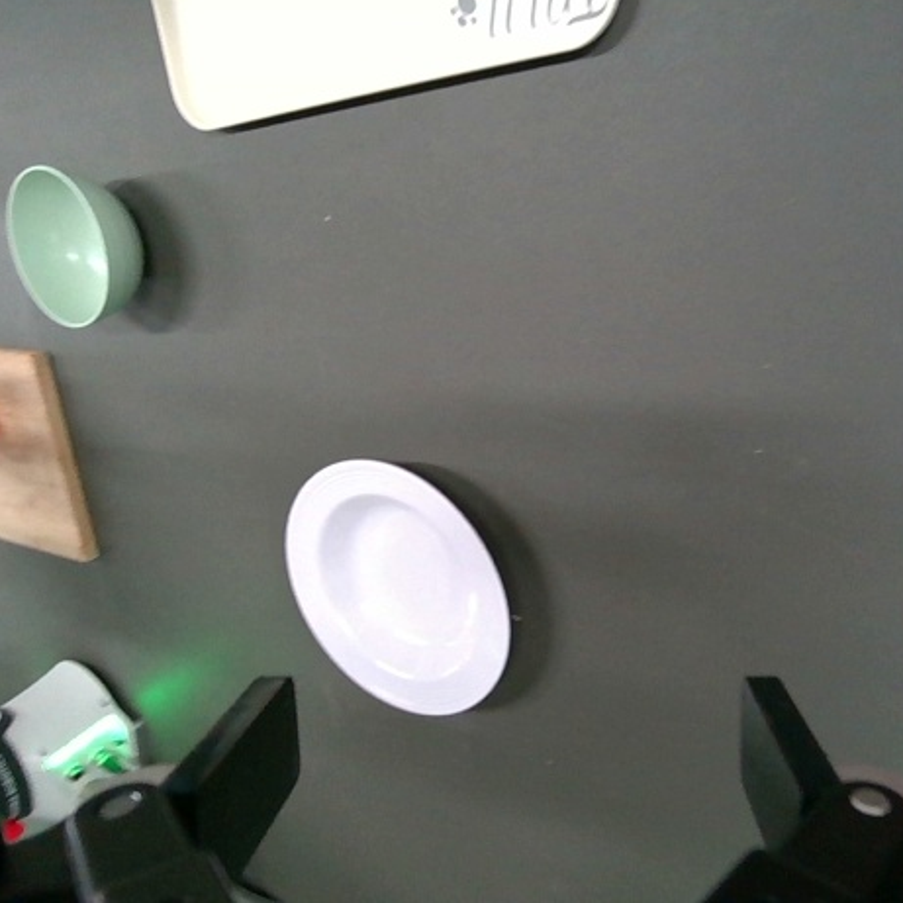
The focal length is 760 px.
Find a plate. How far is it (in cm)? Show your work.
Position in the image: (398, 588)
Endpoints: (336, 465), (459, 712)
Size in the image = √((459 - 336)² + (712 - 465)²) = 276 px
Real size ≈ 21.7 cm
Depth = focal length × real size / size in the image = 760 × 21.7 / 276 = 59.8 cm
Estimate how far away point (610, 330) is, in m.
0.481
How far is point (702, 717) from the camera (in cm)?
53.0
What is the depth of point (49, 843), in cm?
10.5
